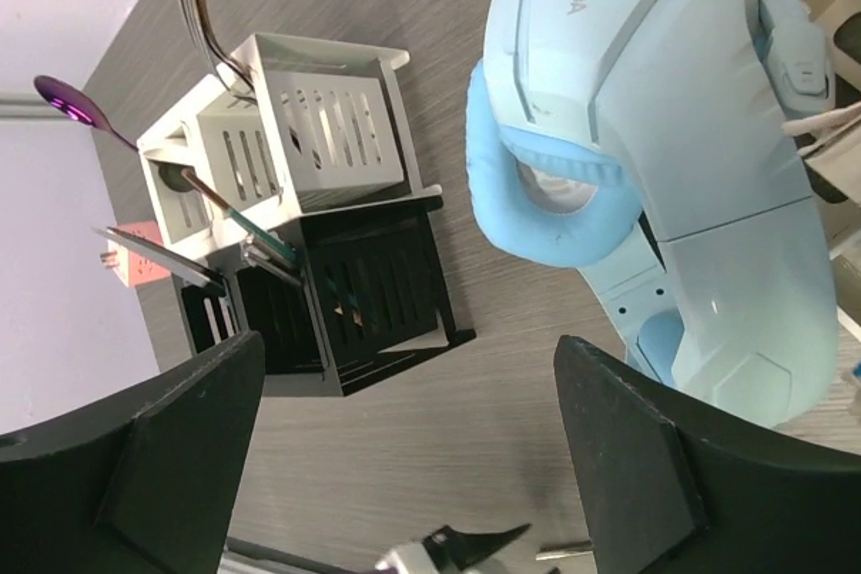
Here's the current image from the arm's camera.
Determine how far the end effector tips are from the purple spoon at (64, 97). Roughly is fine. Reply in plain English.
The straight-line distance between the gripper tips and the purple spoon at (64, 97) is 39 cm.
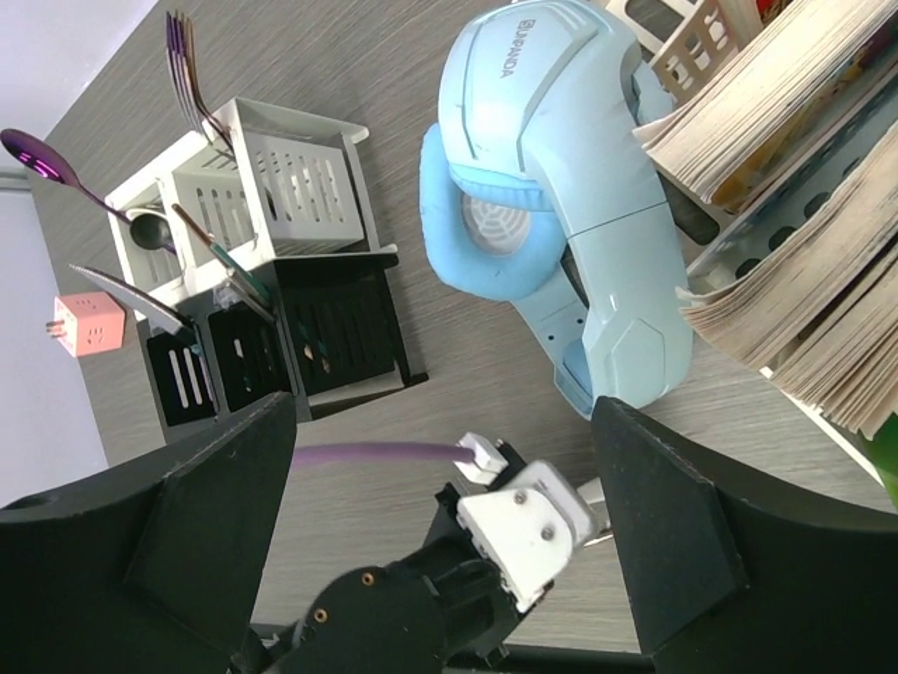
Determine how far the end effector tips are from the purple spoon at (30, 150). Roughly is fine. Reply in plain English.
The straight-line distance between the gripper tips and the purple spoon at (30, 150) is 44 cm.
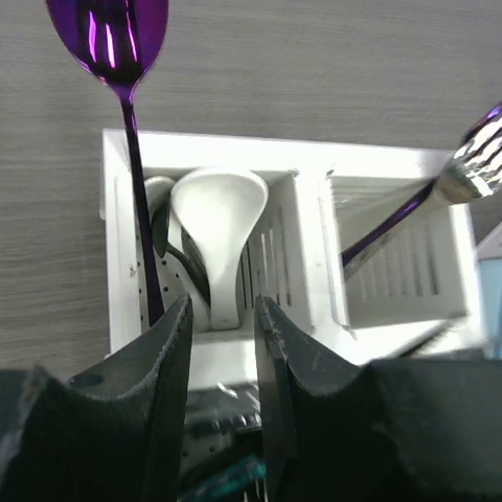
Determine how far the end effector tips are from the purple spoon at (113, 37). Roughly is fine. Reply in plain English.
The straight-line distance between the gripper tips and the purple spoon at (113, 37) is 10 cm.
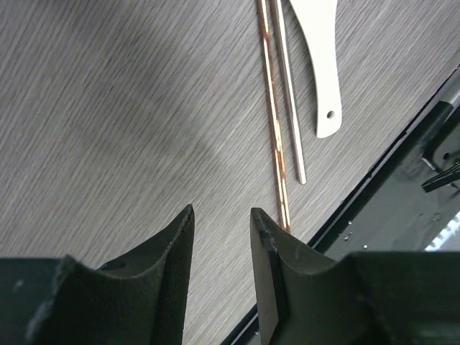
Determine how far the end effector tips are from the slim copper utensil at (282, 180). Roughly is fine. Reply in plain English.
The straight-line distance between the gripper tips and the slim copper utensil at (282, 180) is 7 cm.
